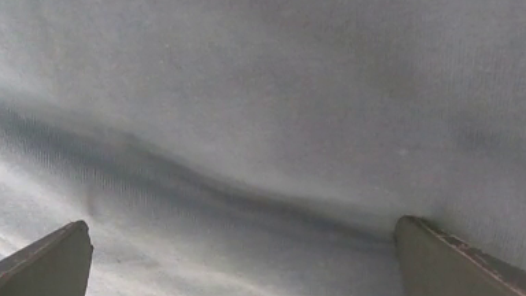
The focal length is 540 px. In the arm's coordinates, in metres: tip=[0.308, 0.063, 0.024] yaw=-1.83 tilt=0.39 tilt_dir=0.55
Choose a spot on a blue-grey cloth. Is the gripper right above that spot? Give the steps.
Blue-grey cloth: pixel (236, 52)
Spot straight below the gripper: (253, 211)
Gap right in the image ≈ -0.004 m
Gap up in the image ≈ 0.050 m
Image right, in the arm's axes = (cos(yaw), sin(yaw)) = (cos(-1.83), sin(-1.83)) = (-0.256, -0.967)
Image up, in the arm's axes = (-sin(yaw), cos(yaw)) = (0.967, -0.256)
Move = gap right × image right + gap up × image up = -0.004 × (-0.256, -0.967) + 0.050 × (0.967, -0.256) = (0.049, -0.009) m
Goal = tip + move = (0.308, 0.063) + (0.049, -0.009) = (0.357, 0.054) m
Distance to move = √(0.049² + (-0.009)²) = 0.050 m
Lined up (within 0.02 m)? 0.050 ≥ 0.02, so no
